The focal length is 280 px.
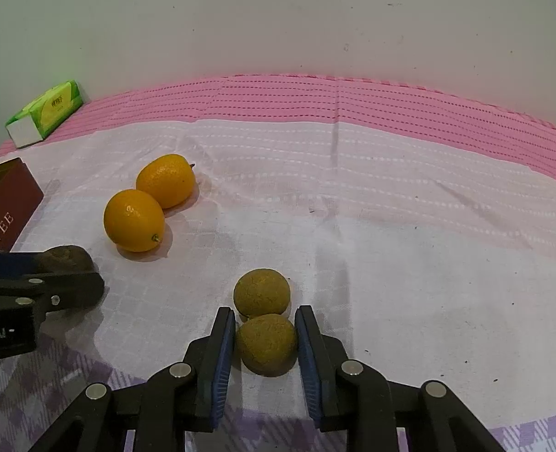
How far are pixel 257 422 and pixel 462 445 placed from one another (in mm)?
79

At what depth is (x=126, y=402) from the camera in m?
0.061

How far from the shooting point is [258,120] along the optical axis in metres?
0.265

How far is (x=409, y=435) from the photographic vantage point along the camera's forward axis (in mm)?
61

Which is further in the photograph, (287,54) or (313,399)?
(287,54)

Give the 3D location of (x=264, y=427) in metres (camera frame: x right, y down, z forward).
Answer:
(-0.004, 0.080, 0.092)

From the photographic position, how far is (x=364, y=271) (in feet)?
0.458

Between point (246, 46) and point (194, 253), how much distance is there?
0.323m

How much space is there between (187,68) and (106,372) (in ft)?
1.346

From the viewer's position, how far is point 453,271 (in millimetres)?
136

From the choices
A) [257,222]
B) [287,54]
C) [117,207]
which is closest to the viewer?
[117,207]

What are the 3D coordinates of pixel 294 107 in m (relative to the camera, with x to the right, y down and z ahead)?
(0.018, -0.125, 0.282)

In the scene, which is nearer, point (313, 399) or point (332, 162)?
point (313, 399)

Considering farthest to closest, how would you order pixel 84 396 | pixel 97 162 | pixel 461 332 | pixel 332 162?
pixel 97 162 > pixel 332 162 > pixel 461 332 > pixel 84 396

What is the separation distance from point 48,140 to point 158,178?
34.8 cm

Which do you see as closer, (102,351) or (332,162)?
(102,351)

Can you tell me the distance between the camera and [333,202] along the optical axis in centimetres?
17.6

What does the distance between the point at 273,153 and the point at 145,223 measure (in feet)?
0.386

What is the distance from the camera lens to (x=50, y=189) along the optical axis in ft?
0.723

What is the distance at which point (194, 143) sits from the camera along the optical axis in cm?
24.0

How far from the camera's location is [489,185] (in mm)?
188

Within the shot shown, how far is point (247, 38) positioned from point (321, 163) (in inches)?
10.02

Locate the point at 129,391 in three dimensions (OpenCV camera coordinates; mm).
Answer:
(-45, 50, 66)
